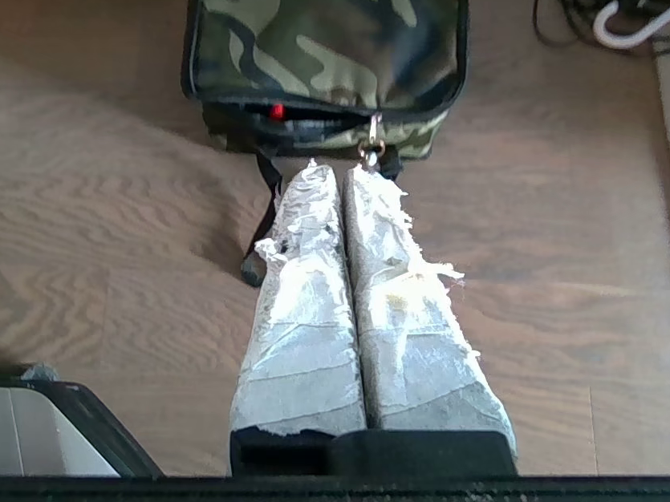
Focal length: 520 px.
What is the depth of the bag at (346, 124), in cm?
59.1
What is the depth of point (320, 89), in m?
0.554
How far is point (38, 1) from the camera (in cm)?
78.9
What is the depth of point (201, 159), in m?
0.717
